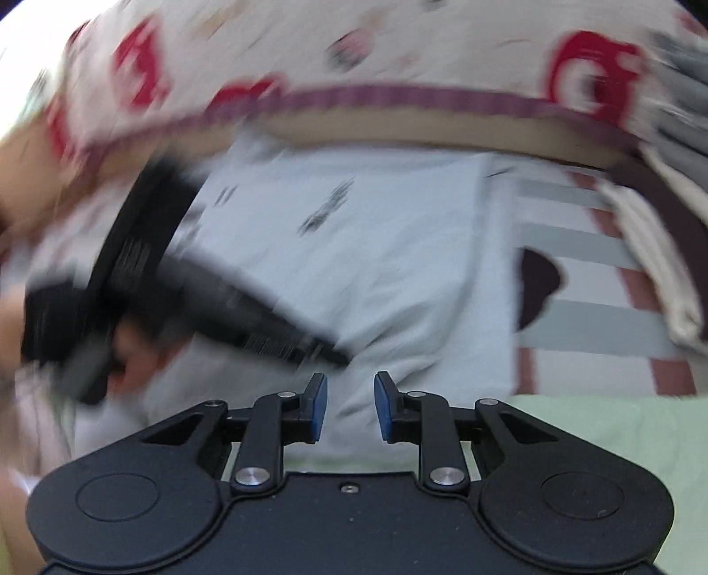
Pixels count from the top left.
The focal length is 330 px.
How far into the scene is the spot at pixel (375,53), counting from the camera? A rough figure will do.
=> 0.45m.
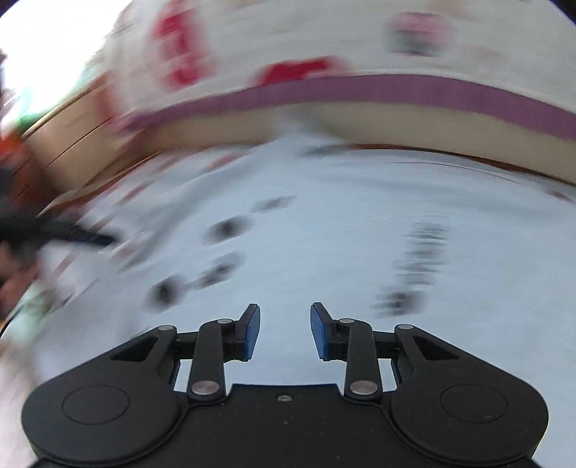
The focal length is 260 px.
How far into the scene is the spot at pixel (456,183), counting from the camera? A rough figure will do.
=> 0.31m.
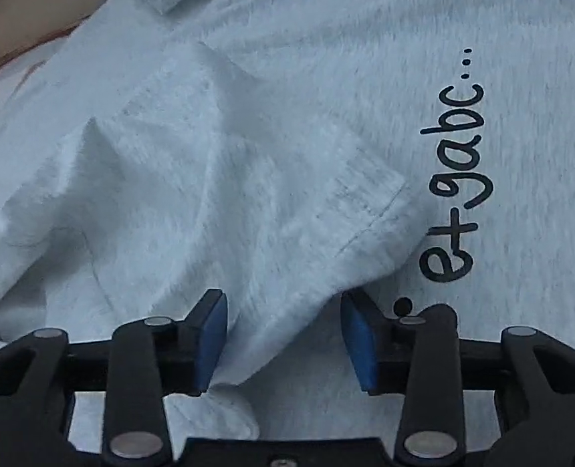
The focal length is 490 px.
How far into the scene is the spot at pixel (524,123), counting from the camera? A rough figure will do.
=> 0.16m.
